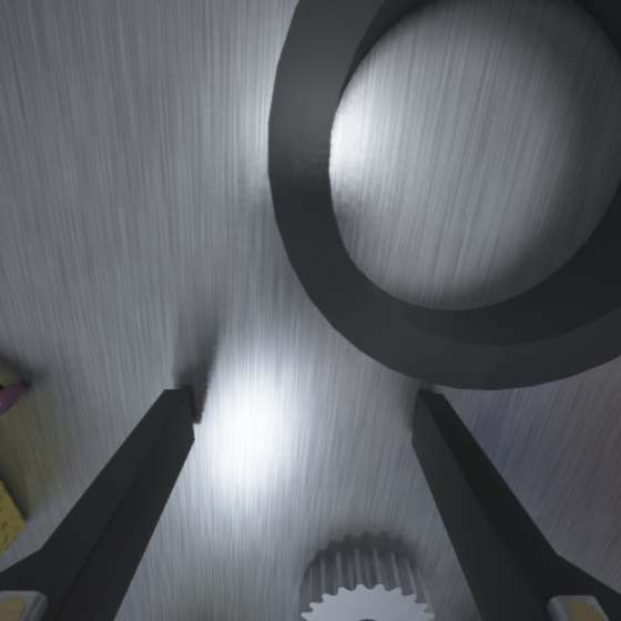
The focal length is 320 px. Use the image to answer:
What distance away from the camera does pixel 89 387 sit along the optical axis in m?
0.106

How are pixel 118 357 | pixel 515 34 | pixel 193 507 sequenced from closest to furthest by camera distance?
pixel 515 34
pixel 118 357
pixel 193 507

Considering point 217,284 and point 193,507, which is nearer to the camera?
point 217,284

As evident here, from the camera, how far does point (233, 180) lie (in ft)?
0.276

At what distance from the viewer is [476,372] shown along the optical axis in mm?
75

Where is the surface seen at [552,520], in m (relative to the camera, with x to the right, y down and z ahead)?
(0.093, 0.080, 0.124)

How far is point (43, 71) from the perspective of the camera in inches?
3.01

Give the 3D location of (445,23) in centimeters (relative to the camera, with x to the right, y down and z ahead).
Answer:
(3.0, -6.5, 7.3)

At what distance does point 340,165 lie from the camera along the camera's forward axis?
0.083 meters

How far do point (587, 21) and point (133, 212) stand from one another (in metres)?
0.117

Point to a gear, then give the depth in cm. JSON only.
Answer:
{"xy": [364, 590], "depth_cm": 11.9}

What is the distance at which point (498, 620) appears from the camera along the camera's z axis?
5.9cm

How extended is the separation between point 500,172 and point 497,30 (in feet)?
0.099

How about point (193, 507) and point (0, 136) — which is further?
point (193, 507)

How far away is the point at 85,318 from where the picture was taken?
0.320 feet

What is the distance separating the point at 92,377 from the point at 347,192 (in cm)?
9.8

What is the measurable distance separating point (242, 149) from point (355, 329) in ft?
0.176

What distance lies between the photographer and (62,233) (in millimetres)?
89
